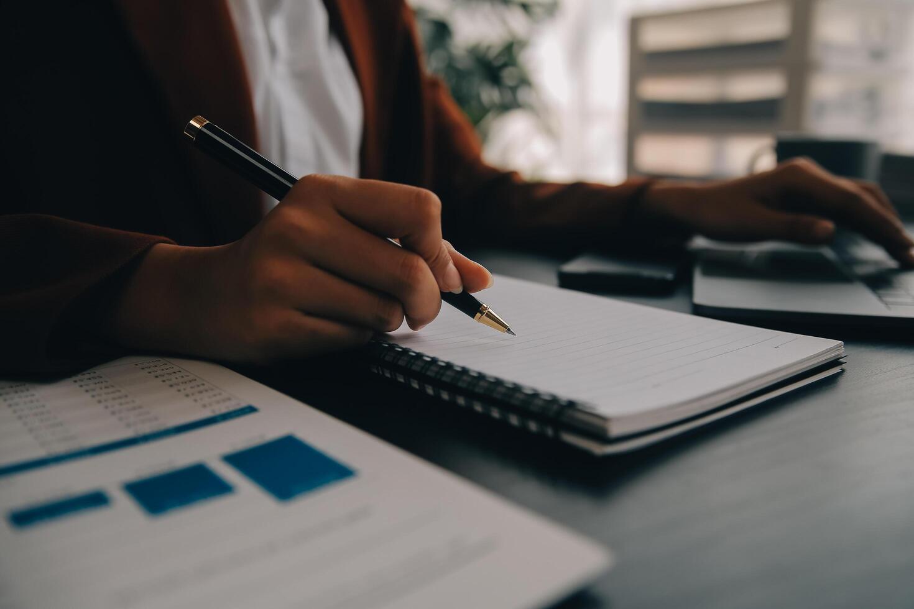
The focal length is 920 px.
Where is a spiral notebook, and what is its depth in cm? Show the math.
Position in the image: (600, 364)
Edges: (369, 357), (837, 371)
Span in the image = √((837 − 369)² + (371 − 357)²) = 468 px
True span ≈ 16.5 cm
Depth = focal length × true span ÷ span in the image = 920 × 16.5 ÷ 468 = 32.4 cm
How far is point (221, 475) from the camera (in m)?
0.255
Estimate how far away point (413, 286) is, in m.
0.335
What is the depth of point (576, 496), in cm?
25.7
